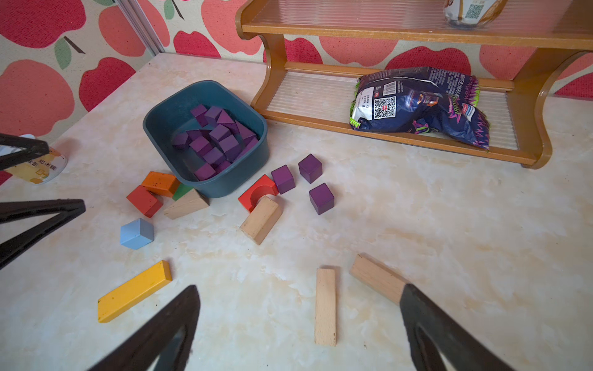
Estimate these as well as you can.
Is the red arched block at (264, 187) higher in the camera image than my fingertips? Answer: yes
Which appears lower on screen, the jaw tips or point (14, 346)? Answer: point (14, 346)
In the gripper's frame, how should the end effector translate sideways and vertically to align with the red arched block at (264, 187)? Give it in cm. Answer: 5.6 to the left, 7.3 down
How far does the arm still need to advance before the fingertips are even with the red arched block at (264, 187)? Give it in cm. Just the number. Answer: 23.2
